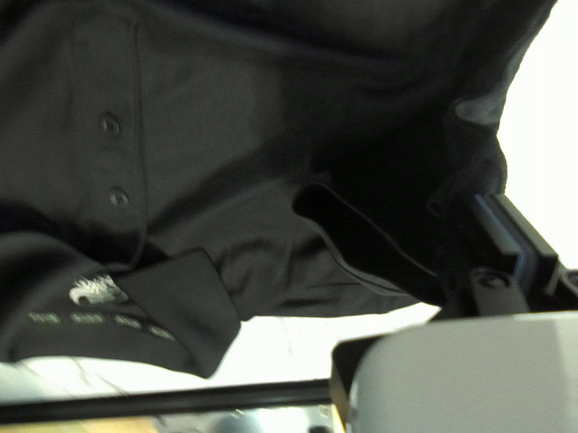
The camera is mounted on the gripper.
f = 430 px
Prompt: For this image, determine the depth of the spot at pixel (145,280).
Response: Approx. 28.1 cm

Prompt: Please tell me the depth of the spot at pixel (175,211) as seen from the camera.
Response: Approx. 27.7 cm

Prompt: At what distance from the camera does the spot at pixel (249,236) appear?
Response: Approx. 29.1 cm

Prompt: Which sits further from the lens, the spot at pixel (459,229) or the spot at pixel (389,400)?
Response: The spot at pixel (459,229)

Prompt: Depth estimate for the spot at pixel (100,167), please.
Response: Approx. 26.2 cm

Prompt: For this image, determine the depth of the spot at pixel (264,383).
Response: Approx. 41.3 cm

